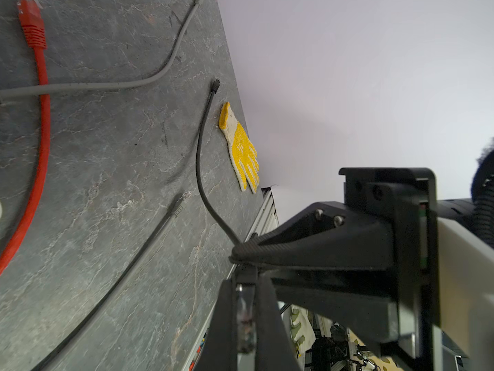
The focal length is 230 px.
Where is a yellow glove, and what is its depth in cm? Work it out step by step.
Pixel: (240, 147)
Edges: (225, 103), (255, 191)
Span in pixels = √((255 − 225)² + (191 − 103)²) = 93 px
Physical span ≈ 22.2 cm
Distance = focal length × physical span / span in pixels = 230 × 22.2 / 93 = 54.9 cm
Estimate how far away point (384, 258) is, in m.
0.11
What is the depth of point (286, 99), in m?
0.67
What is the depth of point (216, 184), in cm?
43.0
